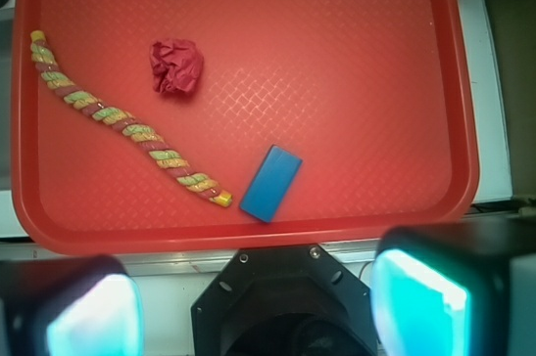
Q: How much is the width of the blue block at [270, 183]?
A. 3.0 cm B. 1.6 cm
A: A
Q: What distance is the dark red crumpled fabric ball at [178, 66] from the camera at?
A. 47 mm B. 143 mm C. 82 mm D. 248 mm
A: D
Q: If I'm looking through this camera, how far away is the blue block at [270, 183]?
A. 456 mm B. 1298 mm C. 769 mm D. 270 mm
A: D
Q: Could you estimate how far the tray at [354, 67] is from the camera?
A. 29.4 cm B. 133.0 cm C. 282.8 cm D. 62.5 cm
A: A
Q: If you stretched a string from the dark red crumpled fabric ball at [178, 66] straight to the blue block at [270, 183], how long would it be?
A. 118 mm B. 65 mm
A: A
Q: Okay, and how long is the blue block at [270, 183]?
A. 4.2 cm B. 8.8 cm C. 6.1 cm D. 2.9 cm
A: C
